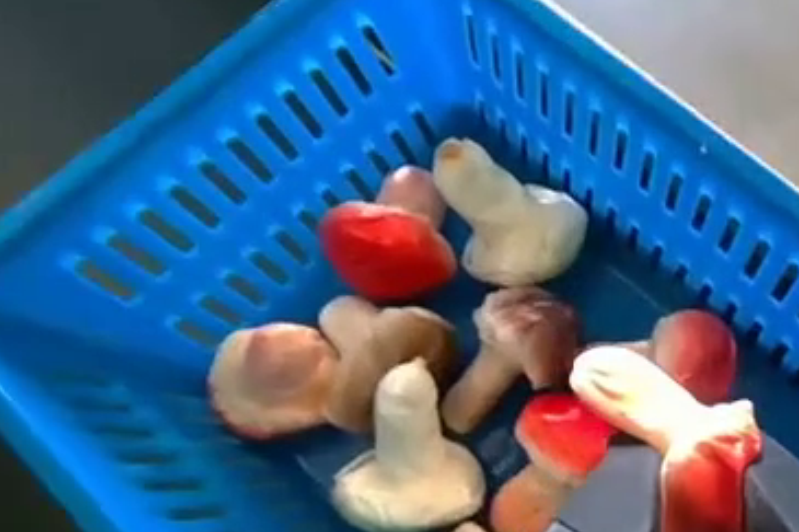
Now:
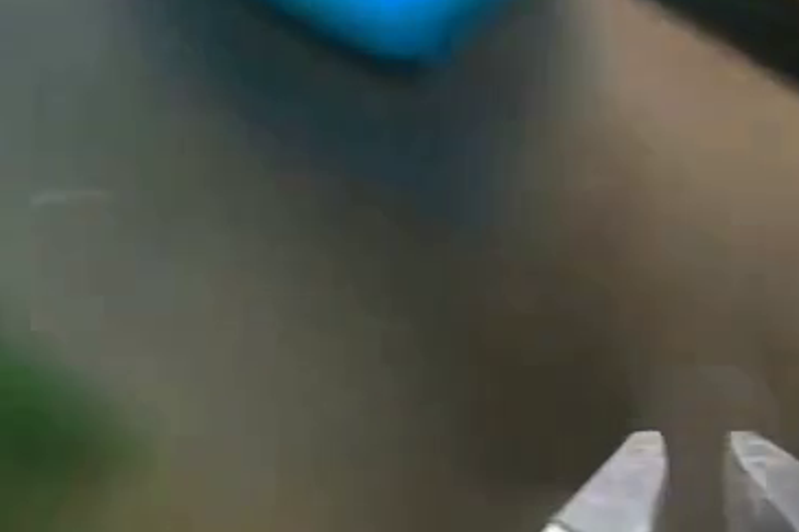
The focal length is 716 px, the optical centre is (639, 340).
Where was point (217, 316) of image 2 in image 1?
out of view
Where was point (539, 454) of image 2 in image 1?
out of view
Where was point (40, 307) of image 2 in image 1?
out of view
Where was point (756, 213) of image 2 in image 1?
out of view
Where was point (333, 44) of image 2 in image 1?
out of view
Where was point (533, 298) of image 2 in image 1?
out of view
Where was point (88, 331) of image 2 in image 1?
out of view
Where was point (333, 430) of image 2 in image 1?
out of view
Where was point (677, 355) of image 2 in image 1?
out of view
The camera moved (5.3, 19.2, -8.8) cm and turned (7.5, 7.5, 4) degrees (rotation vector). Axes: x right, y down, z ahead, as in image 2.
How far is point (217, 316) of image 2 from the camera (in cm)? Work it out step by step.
In image 1: out of view, so can't triangulate
Depth by eye ≈ 18.3 cm
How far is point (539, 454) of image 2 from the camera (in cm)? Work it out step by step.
In image 1: out of view, so can't triangulate
Depth by eye ≈ 17.7 cm
